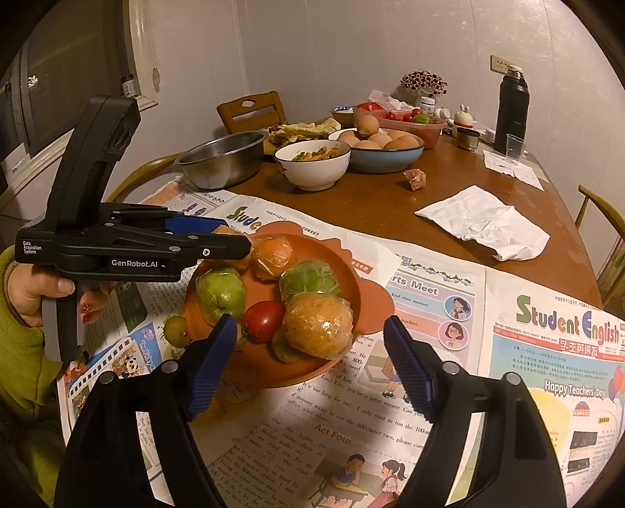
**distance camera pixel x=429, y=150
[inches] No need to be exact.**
~19 in

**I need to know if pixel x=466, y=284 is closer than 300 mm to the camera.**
Yes

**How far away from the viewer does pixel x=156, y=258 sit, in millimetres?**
~110 mm

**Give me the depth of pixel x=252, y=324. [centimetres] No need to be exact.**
~16 cm

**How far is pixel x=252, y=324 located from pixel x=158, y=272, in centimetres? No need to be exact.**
~7 cm

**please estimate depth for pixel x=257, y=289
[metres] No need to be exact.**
~0.21 m

